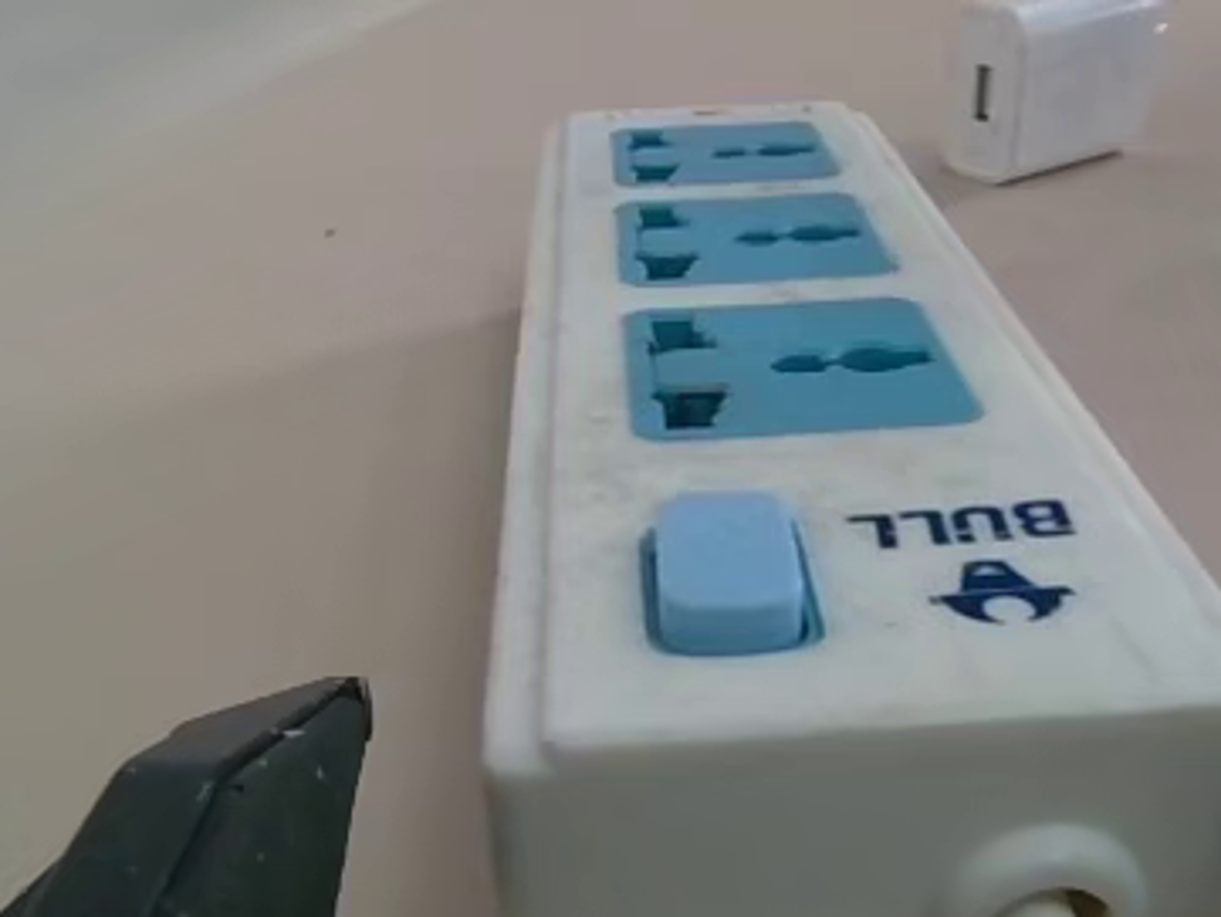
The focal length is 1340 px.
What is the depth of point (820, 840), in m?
0.092
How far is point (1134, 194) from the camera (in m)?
0.282
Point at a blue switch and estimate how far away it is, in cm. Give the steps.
Pixel: (725, 573)
Edge pixels: (645, 581), (807, 567)
Apparent span = sqrt((807 - 645)**2 + (581 - 567)**2) = 163 px
True span ~ 1.2 cm
Depth = focal length * true span / apparent span = 1340 * 1.2 / 163 = 9.9 cm
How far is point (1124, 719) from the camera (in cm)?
8.8
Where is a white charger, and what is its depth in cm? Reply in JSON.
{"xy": [1056, 76], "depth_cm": 27.2}
